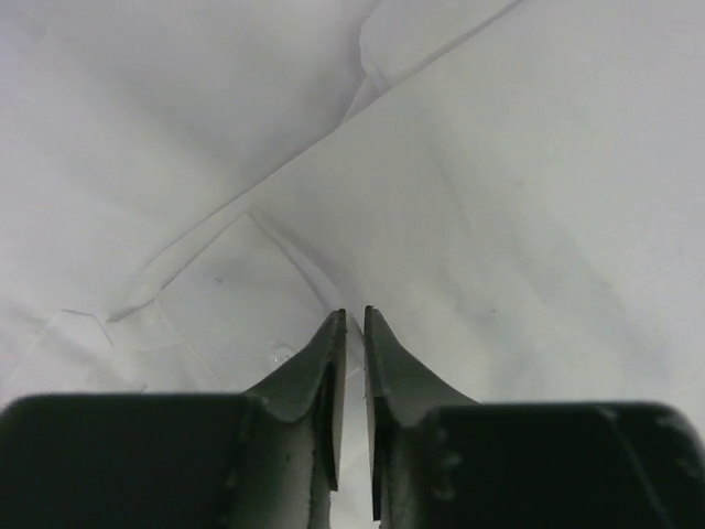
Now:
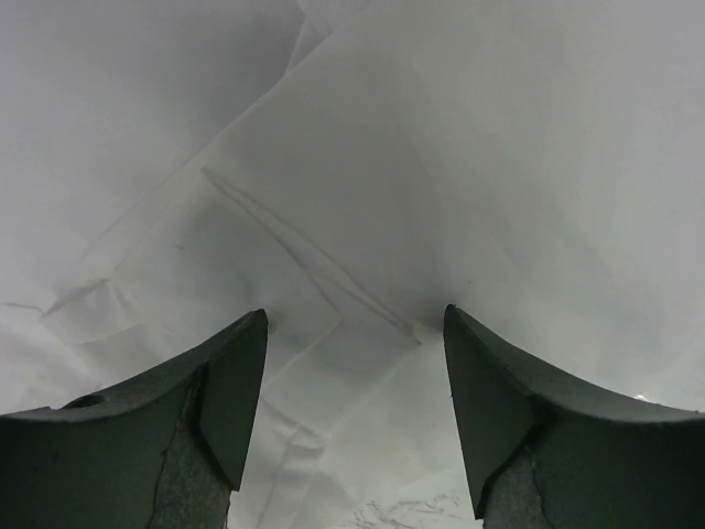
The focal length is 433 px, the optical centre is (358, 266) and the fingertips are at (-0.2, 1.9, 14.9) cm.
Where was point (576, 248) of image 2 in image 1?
[591, 281]
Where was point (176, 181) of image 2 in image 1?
[224, 219]
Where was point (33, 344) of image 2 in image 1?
[86, 349]
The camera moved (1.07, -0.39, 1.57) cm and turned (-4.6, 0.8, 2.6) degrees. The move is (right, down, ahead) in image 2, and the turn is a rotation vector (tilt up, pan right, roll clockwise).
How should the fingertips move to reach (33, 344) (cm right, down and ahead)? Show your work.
In image 1: (86, 349)
Lens distortion: small
With the camera's turn undone = (86, 349) rotated by (4.6, -0.8, -2.6) degrees = (84, 326)
Disparity in x = 84 − 33 = 51 px
Pixels from centre = 84 − 358 = -274 px
Depth = (focal length × move right − pixels from centre × move ahead) / disparity = (433 × 1.07 − (-274) × 1.57) / 51 = (463.31 − (-430.18)) / 51 = 893.49 / 51 = 17.5 cm
Right of the camera ≈ -13.3 cm
Down from the camera ≈ 3.2 cm
From the fingertips = (right, down, depth) − fingertips = (-13.3, 3.2, 17.5) − (-0.2, 1.9, 14.9) = (-13.1, 1.3, 2.6) cm
Between the fingers? no
